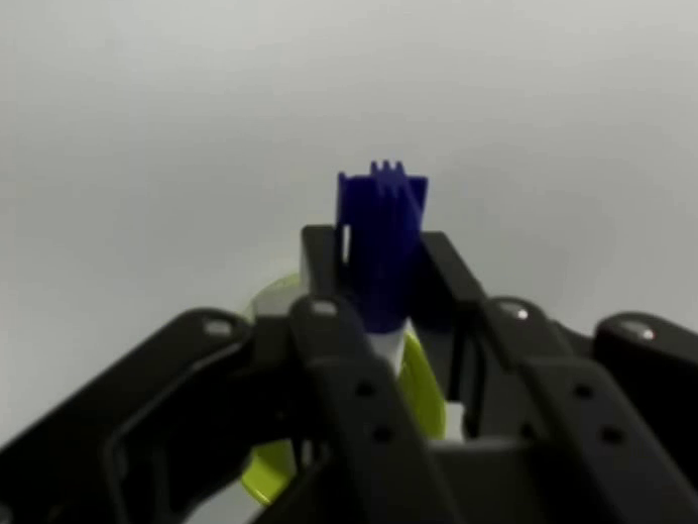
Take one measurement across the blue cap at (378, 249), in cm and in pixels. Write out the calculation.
Real span ≈ 3.8 cm
Edge pixels: (375, 332), (383, 162)
Span in pixels = √((383 − 375)² + (332 − 162)²) = 170 px
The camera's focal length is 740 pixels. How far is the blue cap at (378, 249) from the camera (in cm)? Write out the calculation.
Depth = focal length × real span / span in pixels = 740 × 3.8 / 170 = 16.5 cm
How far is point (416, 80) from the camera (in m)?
0.366
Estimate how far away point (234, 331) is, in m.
0.120
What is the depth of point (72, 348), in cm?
37.7
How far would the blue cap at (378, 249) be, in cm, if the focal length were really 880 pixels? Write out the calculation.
Depth = focal length × real span / span in pixels = 880 × 3.8 / 170 = 19.7 cm
